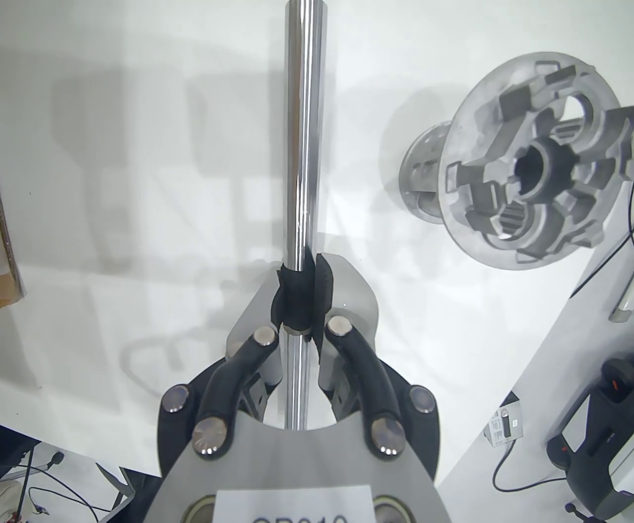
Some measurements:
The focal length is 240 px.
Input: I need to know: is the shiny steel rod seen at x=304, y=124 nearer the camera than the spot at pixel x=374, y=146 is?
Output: yes
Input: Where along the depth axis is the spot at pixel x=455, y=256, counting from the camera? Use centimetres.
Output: around 12.6 cm
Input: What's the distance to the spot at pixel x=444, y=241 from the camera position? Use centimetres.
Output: around 12.4 cm
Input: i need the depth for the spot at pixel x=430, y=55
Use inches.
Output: around 3.8 in
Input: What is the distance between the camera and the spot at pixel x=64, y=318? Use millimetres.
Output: around 150 mm
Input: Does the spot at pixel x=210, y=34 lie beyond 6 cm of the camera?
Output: yes
